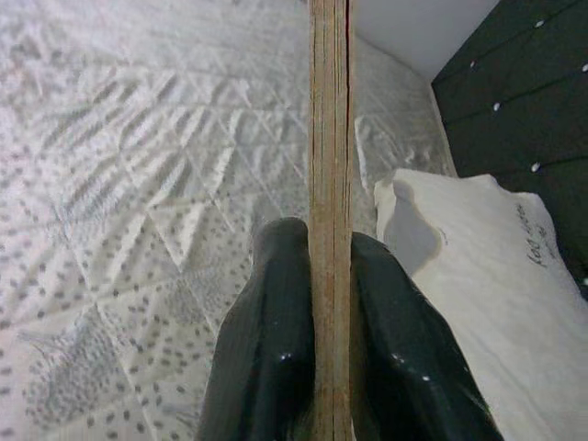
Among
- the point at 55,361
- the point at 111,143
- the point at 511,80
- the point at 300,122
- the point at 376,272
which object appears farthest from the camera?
the point at 511,80

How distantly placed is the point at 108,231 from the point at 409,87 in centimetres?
107.3

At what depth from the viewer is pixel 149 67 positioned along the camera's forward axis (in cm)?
64.2

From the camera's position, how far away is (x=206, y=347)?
0.409 metres

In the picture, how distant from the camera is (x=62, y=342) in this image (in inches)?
13.68

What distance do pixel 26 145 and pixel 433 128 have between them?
39.74 inches

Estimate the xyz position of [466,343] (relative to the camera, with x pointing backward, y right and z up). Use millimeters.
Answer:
(-433, 195, -143)

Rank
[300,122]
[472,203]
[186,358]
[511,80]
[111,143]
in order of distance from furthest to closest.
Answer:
[511,80], [300,122], [472,203], [111,143], [186,358]

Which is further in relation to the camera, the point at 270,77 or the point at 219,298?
the point at 270,77

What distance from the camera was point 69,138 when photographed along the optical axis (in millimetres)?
480

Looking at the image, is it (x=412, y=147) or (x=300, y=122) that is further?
(x=412, y=147)

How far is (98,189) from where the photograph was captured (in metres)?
0.457

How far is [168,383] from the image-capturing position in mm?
371

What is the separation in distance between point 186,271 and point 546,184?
0.710 meters

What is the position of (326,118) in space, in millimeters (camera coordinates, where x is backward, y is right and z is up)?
(-81, 6, 22)

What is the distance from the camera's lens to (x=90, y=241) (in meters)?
0.415

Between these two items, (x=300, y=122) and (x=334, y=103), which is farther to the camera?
(x=300, y=122)

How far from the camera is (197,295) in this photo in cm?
44.0

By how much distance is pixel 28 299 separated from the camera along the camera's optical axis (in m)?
0.355

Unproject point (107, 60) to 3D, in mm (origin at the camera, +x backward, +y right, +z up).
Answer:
(-601, -308, 257)

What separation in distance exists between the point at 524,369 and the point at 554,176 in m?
0.485

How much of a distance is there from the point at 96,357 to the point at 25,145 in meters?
0.273

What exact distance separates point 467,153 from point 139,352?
0.924 metres
